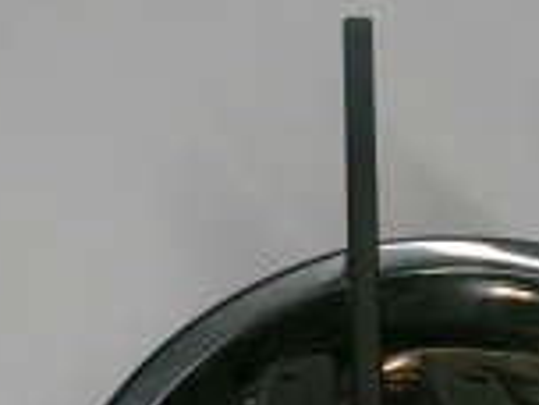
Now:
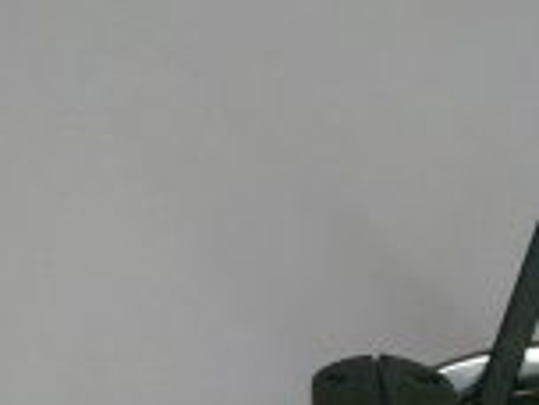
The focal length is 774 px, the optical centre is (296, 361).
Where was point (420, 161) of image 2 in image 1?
[324, 104]
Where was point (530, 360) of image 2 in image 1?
[386, 257]
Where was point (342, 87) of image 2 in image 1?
[251, 37]
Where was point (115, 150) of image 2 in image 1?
[32, 103]
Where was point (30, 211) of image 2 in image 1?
out of view
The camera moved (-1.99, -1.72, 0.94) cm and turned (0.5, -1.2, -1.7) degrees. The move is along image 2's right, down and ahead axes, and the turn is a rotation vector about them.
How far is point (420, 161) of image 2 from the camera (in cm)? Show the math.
In image 1: (324, 104)
Lens distortion: small
Without the rotation = (324, 104) rotated by (-0.5, 1.2, 1.7) degrees = (348, 112)
Parallax in x = 348 - 420 = -72 px
Pixels from centre = 348 - 296 = 52 px
Depth = (focal length * move right - pixels from centre * move ahead) / parallax = (774 * (-1.99) - 52 * 0.94) / (-72) = (-1540.26 - 48.88) / (-72) = -1589.14 / (-72) = 22.1 cm
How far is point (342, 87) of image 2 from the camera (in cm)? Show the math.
In image 1: (251, 37)
Lens distortion: small
Without the rotation = (251, 37) rotated by (-0.5, 1.2, 1.7) degrees = (277, 44)
Parallax in x = 277 - 342 = -65 px
Pixels from centre = 277 - 296 = -19 px
Depth = (focal length * move right - pixels from centre * move ahead) / parallax = (774 * (-1.99) - (-19) * 0.94) / (-65) = (-1540.26 - (-17.86)) / (-65) = -1522.4 / (-65) = 23.4 cm
